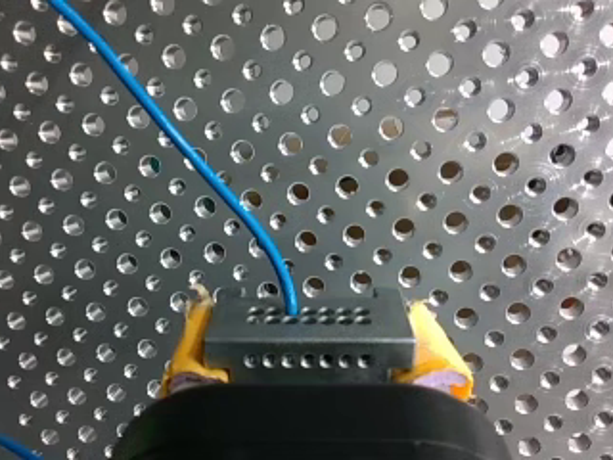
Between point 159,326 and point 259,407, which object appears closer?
point 259,407

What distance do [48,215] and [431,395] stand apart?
0.214 metres

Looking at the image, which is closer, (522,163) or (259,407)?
(259,407)

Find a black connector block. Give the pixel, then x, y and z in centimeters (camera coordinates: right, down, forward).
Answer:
(311, 332), at (0.1, 2.0, 10.9)

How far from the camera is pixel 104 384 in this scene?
26.5 cm

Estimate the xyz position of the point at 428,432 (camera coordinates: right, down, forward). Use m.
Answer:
(0.016, 0.027, 0.076)

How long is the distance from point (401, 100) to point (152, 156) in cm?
10.3

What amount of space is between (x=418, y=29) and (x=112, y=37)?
119 mm

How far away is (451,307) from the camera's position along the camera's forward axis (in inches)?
9.27

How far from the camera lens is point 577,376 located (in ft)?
0.773

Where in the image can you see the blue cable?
(177, 135)

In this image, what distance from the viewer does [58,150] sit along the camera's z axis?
24.3 cm

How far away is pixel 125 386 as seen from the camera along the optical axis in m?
0.264

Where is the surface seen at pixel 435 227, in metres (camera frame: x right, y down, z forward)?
(0.051, -0.001, 0.229)

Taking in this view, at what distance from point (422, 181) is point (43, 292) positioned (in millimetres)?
174

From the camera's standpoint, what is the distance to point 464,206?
0.226 m

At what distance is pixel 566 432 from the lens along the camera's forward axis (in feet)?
0.792

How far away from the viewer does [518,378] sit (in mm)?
239

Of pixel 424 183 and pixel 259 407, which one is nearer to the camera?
pixel 259 407
